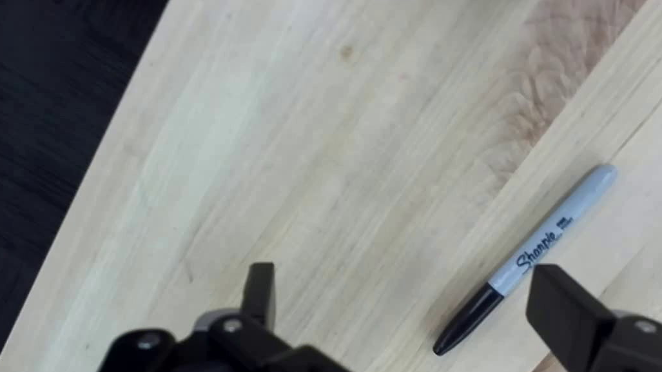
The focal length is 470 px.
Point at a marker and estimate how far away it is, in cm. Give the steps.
Pixel: (506, 279)
Edge pixels: (435, 352), (613, 166)
Span in the image = √((613 - 435)² + (352 - 166)²) = 257 px
Physical span ≈ 13.6 cm
Depth = focal length × physical span / span in the image = 470 × 13.6 / 257 = 24.9 cm
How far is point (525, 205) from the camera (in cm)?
25.6
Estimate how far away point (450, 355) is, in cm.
28.5
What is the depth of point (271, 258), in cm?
26.9
